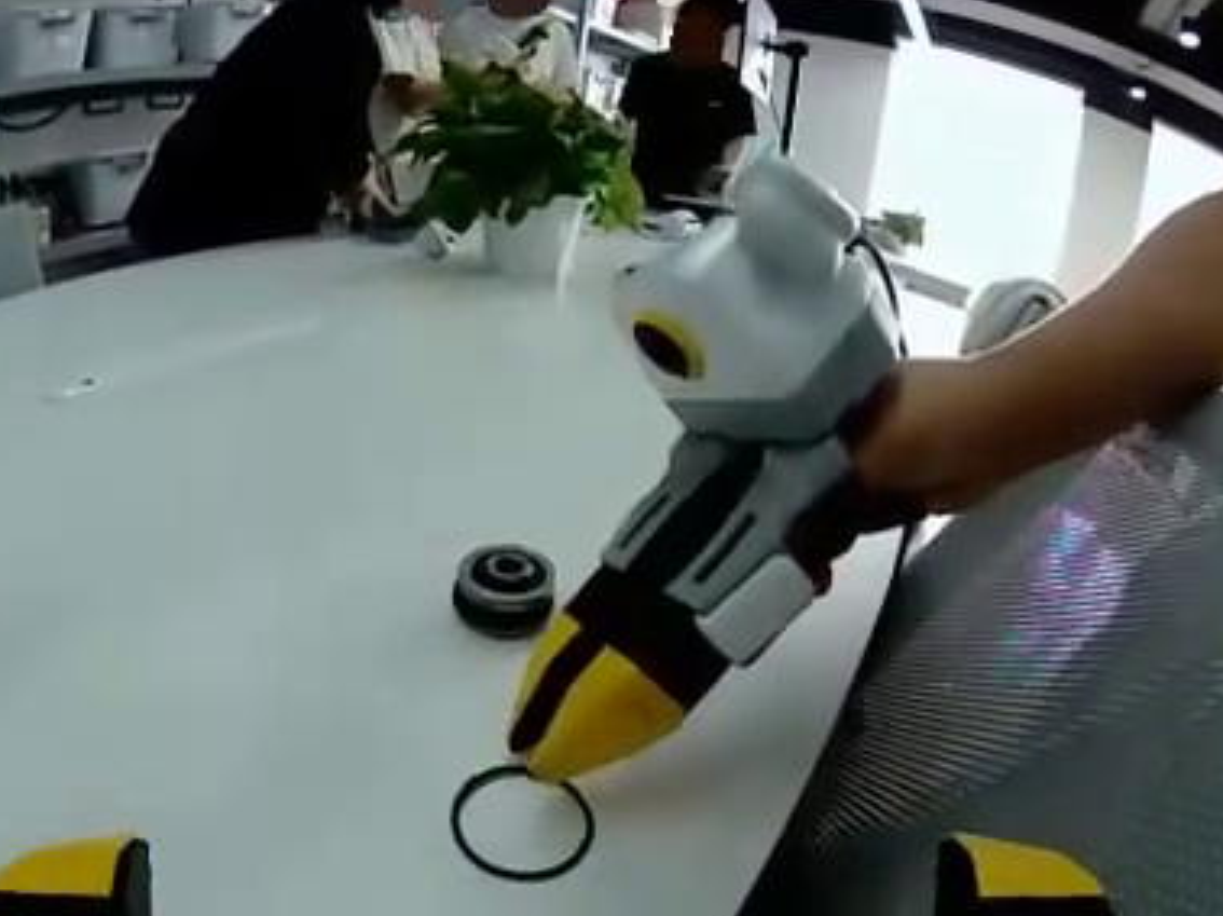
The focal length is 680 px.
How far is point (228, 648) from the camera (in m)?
0.246
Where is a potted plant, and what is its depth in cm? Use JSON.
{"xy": [516, 140], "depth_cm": 78.9}
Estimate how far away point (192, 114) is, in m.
0.947
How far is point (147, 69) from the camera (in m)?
1.432
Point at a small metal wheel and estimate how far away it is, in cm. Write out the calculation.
Location: (503, 587)
Endpoints: (454, 592), (554, 592)
Size in the image = 554 - 454 = 100 px
Physical size ~ 4.0 cm
Distance = focal length * physical size / size in the image = 680 * 4.0 / 100 = 27.2 cm
